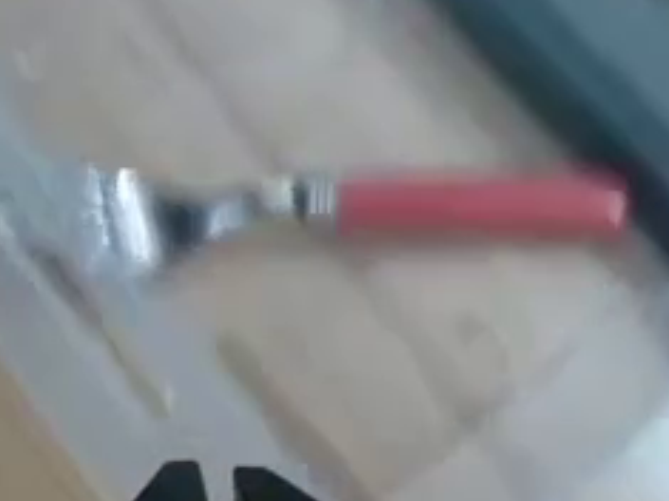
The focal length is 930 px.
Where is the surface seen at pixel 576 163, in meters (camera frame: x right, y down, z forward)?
(0.069, -0.025, 0.298)

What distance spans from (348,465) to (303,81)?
11.9 cm

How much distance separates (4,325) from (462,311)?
0.119 metres

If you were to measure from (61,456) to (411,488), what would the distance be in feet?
0.267

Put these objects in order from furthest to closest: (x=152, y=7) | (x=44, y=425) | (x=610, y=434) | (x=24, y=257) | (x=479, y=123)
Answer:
(x=479, y=123) → (x=152, y=7) → (x=610, y=434) → (x=24, y=257) → (x=44, y=425)

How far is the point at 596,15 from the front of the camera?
0.282 meters

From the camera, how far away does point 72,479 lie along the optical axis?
18.5 cm

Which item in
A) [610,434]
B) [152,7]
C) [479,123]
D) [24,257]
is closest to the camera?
[24,257]

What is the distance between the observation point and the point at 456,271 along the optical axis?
0.854ft

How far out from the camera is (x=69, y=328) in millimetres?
204

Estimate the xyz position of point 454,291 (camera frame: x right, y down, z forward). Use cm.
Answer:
(3.0, 1.1, 25.6)

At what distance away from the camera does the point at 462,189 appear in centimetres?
26.7

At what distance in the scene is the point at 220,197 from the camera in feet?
0.798

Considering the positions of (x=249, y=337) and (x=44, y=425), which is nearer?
(x=44, y=425)

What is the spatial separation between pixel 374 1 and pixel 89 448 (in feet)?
0.600

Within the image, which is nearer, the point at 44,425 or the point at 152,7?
the point at 44,425

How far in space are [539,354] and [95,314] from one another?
0.117 metres

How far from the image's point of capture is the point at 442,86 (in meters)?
0.301

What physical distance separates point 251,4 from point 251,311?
110 mm

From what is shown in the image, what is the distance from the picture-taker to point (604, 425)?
0.251 m

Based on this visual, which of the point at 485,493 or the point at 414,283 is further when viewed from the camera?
the point at 414,283

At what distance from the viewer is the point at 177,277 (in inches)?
8.82

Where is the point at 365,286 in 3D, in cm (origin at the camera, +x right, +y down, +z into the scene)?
(0.7, 0.9, 24.5)
